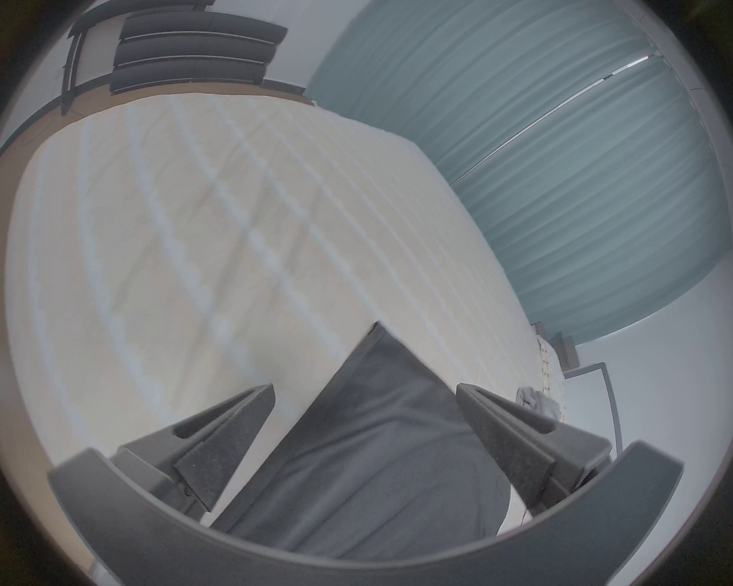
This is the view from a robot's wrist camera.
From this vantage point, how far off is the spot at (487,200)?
It's about 45.8 inches away.

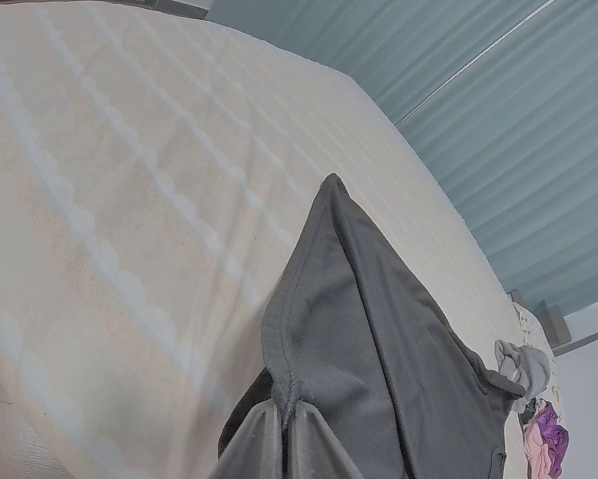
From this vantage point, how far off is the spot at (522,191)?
It's about 51.5 inches away.

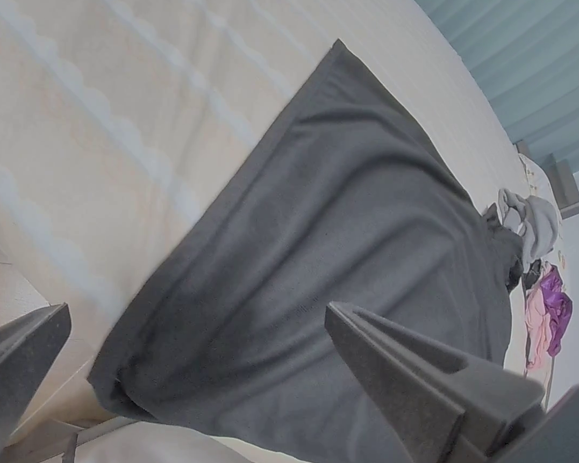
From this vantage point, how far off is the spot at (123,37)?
It's about 5.7 inches away.

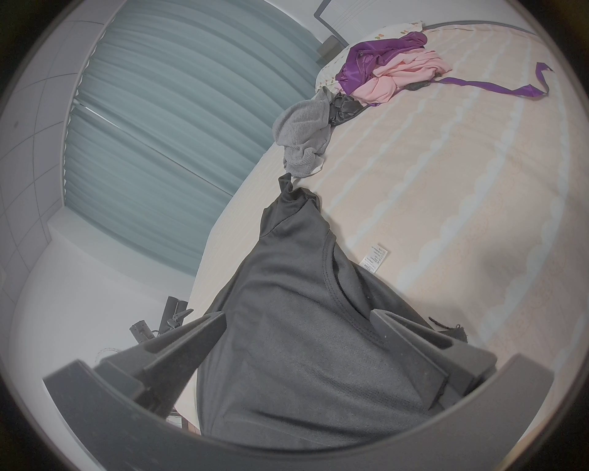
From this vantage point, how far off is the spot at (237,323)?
It's about 11.3 inches away.

